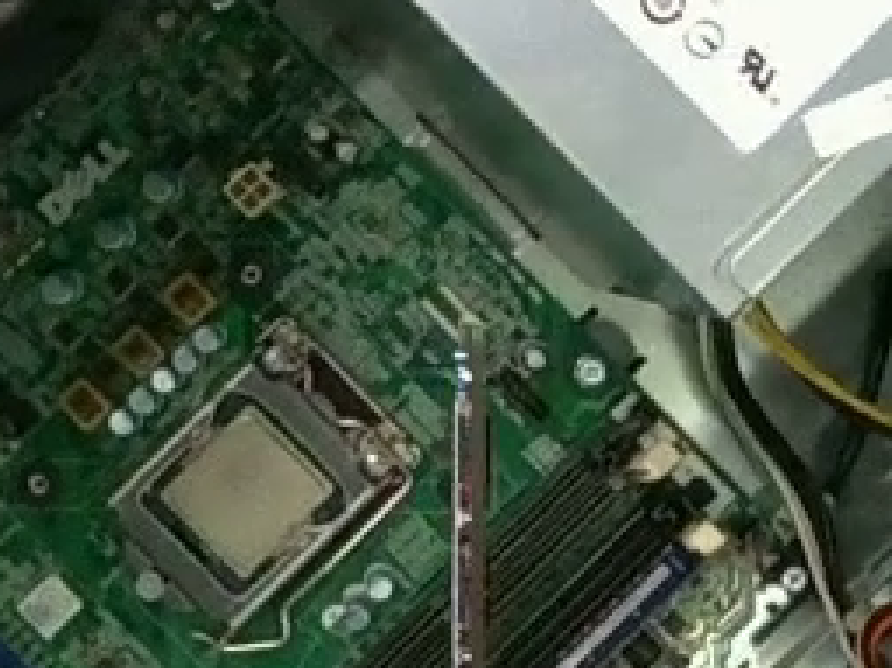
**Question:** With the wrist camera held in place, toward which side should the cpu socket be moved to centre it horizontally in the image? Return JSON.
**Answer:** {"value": "right"}

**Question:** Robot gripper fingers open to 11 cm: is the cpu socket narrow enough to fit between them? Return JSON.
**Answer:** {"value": true}

